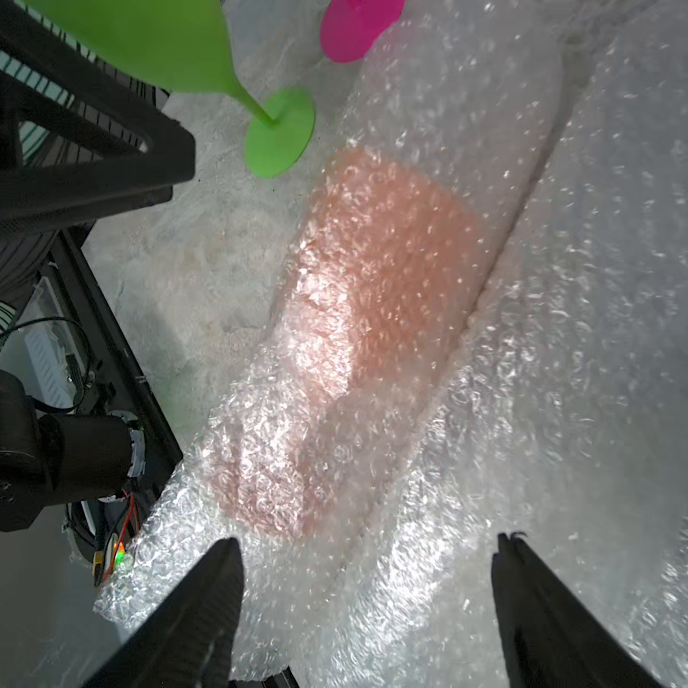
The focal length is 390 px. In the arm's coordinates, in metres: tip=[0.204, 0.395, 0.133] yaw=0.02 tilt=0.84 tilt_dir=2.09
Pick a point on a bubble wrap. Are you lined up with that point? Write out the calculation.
Bubble wrap: pixel (285, 474)
Going straight down, the gripper lands at: (450, 513)
Gap right in the image ≈ -0.074 m
Gap up in the image ≈ 0.012 m
Image right, in the arm's axes = (cos(yaw), sin(yaw)) = (cos(0.02), sin(0.02)) = (1.000, 0.020)
Image up, in the arm's axes = (-sin(yaw), cos(yaw)) = (-0.020, 1.000)
Move = gap right × image right + gap up × image up = -0.074 × (1.000, 0.020) + 0.012 × (-0.020, 1.000) = (-0.074, 0.011) m
Goal = tip + move = (0.204, 0.395) + (-0.074, 0.011) = (0.130, 0.406) m
Distance to move = √((-0.074)² + 0.011²) = 0.075 m
Lined up (within 0.02 m)? 0.075 ≥ 0.02, so no
